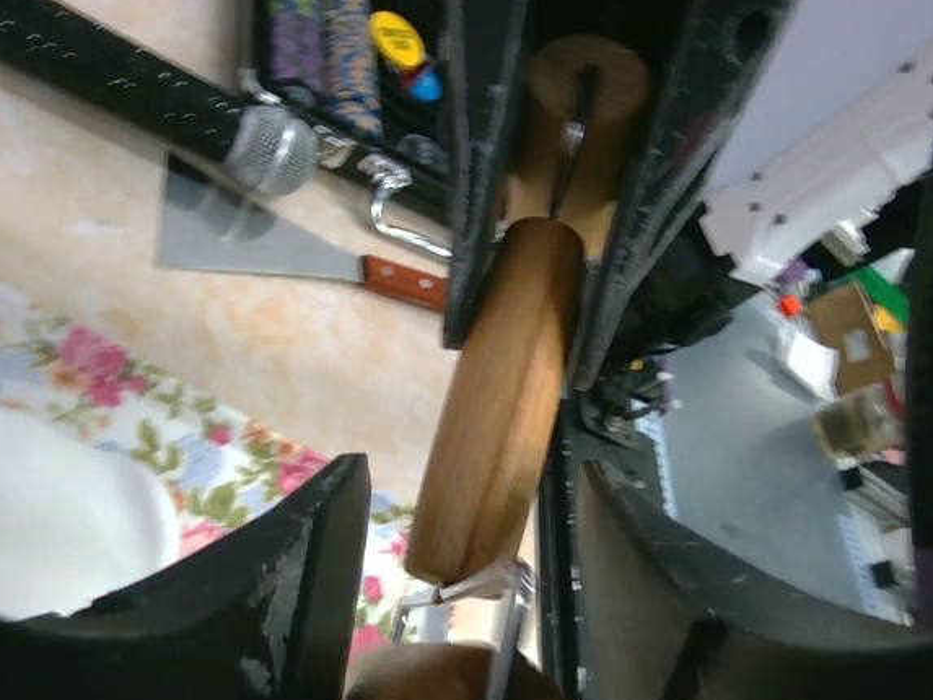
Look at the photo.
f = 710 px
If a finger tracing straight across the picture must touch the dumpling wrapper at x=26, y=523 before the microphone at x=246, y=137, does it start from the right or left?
left

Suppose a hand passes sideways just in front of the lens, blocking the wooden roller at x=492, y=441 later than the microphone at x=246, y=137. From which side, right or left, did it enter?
left

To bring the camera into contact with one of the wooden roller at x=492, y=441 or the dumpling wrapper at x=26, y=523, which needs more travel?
the dumpling wrapper

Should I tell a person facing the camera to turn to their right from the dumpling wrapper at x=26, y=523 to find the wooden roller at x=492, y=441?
no

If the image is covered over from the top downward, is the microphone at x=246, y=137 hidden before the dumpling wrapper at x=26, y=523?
yes

